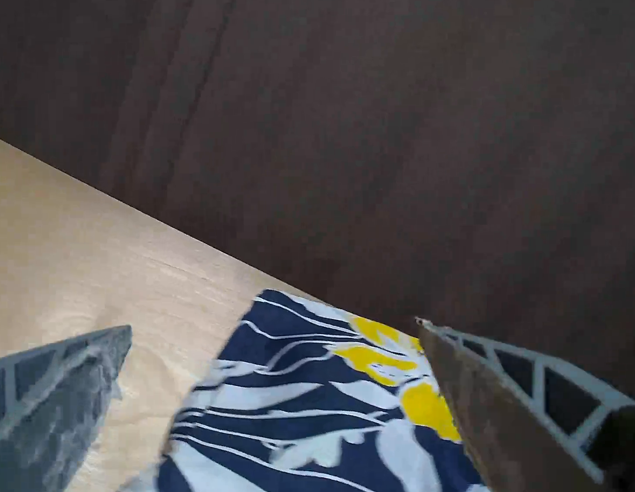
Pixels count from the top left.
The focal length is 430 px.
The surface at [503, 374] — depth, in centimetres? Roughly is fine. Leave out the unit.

9

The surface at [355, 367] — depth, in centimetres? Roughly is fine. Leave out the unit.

29

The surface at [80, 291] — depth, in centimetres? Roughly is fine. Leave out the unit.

31

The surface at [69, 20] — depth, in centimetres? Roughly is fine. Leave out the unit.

81

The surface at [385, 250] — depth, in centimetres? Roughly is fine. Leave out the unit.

100

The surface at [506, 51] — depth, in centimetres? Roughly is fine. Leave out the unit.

79

